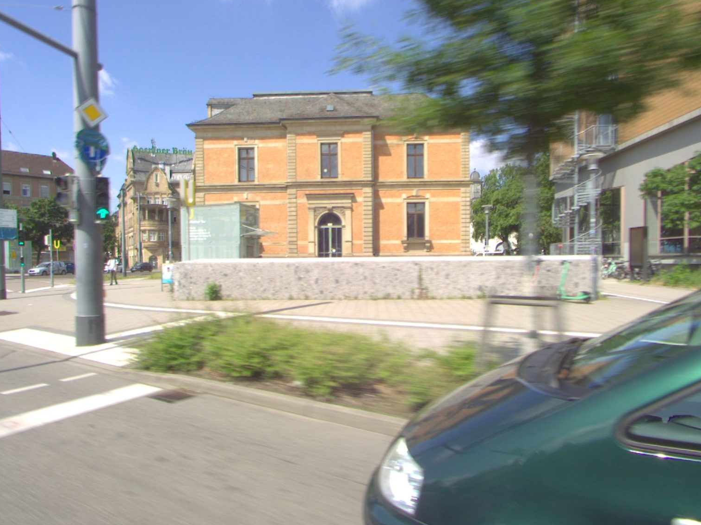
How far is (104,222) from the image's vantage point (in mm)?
8651

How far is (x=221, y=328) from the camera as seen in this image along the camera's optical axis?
7334 millimetres

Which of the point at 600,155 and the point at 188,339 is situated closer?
the point at 188,339

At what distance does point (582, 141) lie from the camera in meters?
5.10

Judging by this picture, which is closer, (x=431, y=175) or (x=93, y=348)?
(x=93, y=348)

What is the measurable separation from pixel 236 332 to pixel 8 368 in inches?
149

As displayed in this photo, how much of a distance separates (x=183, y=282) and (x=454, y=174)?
2215cm

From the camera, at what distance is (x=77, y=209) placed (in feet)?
28.6

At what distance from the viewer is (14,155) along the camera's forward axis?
77.8 meters

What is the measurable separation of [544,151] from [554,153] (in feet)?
0.88

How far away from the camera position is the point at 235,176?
33.4m

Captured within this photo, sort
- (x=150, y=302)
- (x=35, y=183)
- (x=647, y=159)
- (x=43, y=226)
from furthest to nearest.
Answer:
(x=35, y=183) > (x=43, y=226) > (x=647, y=159) > (x=150, y=302)

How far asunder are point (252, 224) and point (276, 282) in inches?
422

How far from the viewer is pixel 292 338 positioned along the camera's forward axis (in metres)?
5.74

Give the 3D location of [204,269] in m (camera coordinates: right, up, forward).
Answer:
(-5.25, -0.24, 16.26)

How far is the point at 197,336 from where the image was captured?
683cm

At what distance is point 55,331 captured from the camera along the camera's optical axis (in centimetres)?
1036

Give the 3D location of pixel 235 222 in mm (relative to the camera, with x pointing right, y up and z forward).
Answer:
(-6136, 2047, 24100)

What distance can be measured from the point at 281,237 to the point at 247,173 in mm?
8766

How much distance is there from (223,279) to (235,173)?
62.5ft

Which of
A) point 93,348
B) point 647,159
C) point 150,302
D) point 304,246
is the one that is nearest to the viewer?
point 93,348

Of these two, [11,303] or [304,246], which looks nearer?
[11,303]

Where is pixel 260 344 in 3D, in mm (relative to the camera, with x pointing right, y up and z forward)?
(-1127, -993, 5650)
